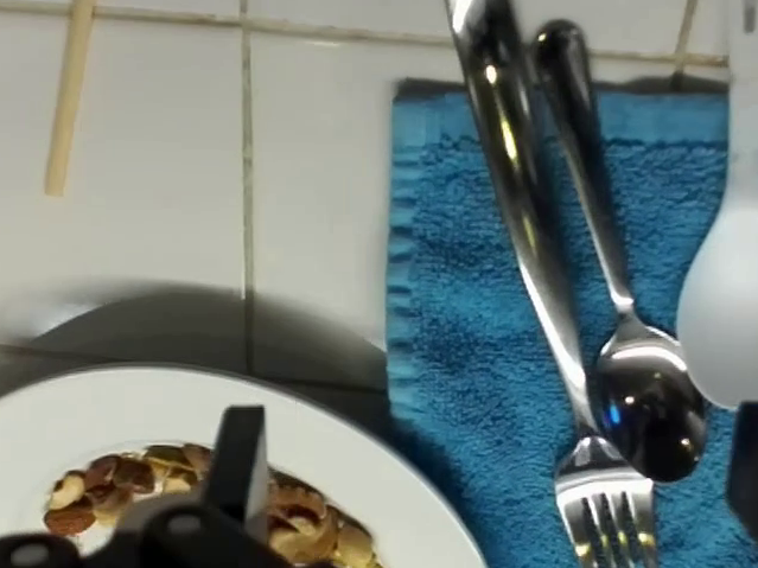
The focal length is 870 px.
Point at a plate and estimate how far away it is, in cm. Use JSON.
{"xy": [114, 409], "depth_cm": 26.7}
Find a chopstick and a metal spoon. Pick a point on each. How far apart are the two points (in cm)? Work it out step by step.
Chopstick: at (67, 127), depth ≈ 24.4 cm
Metal spoon: at (651, 400), depth ≈ 24.6 cm
Gap in the image plane ≈ 18.2 cm
Depth gap = 24.6 − 24.4 = 0.2 cm
Distance = √(gap in the image plane² + depth gap²) = √(18.2² + 0.2²) = 18.2 cm
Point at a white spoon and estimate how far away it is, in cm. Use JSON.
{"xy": [741, 311], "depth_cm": 23.5}
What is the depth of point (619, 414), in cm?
24.9
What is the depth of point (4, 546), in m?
0.11
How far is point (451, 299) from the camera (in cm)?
24.7
